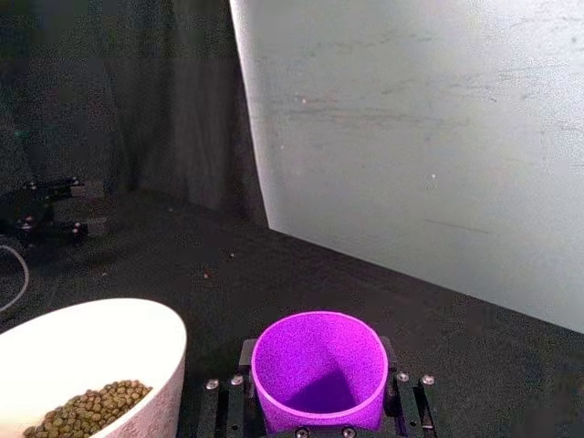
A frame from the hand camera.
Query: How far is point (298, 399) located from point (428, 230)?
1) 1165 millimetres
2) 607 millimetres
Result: 2
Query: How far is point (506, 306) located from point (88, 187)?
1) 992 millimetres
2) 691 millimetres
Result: 2
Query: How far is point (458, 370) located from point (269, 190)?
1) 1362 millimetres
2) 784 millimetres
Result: 2
